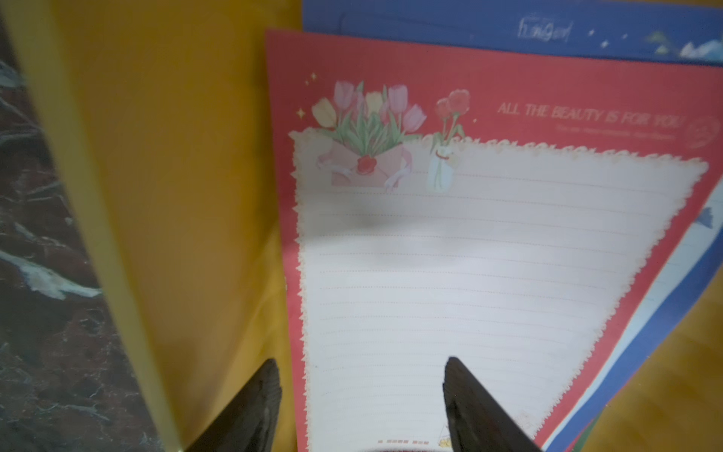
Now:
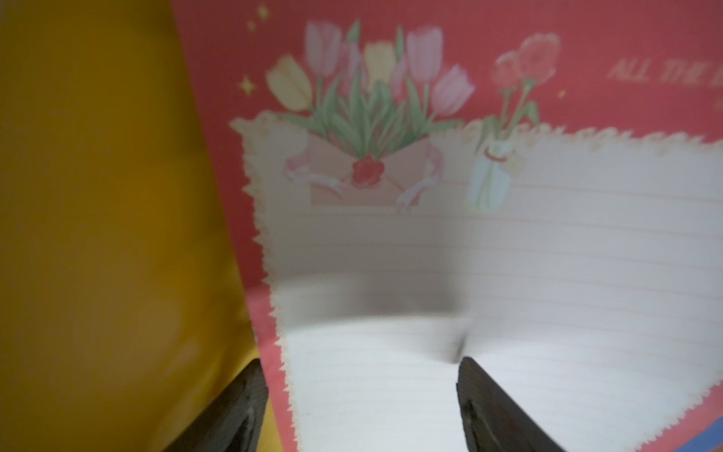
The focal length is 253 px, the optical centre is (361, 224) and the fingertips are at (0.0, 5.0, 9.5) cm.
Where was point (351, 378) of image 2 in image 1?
[351, 329]
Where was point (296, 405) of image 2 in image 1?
[308, 355]
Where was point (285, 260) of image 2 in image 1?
[311, 225]
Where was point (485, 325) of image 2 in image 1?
[447, 278]
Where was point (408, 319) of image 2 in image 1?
[396, 274]
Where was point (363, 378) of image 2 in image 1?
[361, 329]
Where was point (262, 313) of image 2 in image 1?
[292, 267]
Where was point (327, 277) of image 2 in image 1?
[338, 238]
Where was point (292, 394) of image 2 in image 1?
[306, 344]
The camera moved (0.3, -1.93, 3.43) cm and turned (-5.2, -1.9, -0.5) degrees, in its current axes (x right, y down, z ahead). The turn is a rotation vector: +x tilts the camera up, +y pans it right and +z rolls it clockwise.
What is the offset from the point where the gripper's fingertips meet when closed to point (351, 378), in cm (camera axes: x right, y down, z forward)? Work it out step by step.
In image 1: (351, 329)
Lens distortion: small
With the camera's turn undone = (351, 329) rotated by (5.2, 1.9, 0.5) degrees = (359, 303)
Shift in y = 303 − 378 = -75 px
Pixels from centre = 303 − 224 = 79 px
Depth = (focal length × move down − pixels from centre × move ahead) / shift = (253 × (-1.93) − 79 × 3.43) / (-75) = (-488.29 − 270.97) / (-75) = -759.26 / (-75) = 10.1 cm
Right of the camera ≈ -0.4 cm
Down from the camera ≈ 5.7 cm
From the fingertips = (right, down, depth) − fingertips = (-0.4, 5.7, 10.1) − (0.0, 5.0, 9.5) = (-0.4, 0.7, 0.6) cm
Would closing now pinch that exact spot? yes
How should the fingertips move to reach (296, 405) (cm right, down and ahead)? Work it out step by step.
In image 1: (308, 355)
Lens distortion: small
With the camera's turn undone = (308, 355) rotated by (5.2, 1.9, 0.5) degrees = (318, 326)
Shift in y = 326 − 405 = -79 px
Pixels from centre = 326 − 224 = 102 px
Depth = (focal length × move down − pixels from centre × move ahead) / shift = (253 × (-1.93) − 102 × 3.43) / (-79) = (-488.29 − 349.86) / (-79) = -838.15 / (-79) = 10.6 cm
Right of the camera ≈ -2.7 cm
Down from the camera ≈ 7.1 cm
From the fingertips = (right, down, depth) − fingertips = (-2.7, 7.1, 10.6) − (0.0, 5.0, 9.5) = (-2.7, 2.1, 1.1) cm
Would closing now pinch that exact spot? no
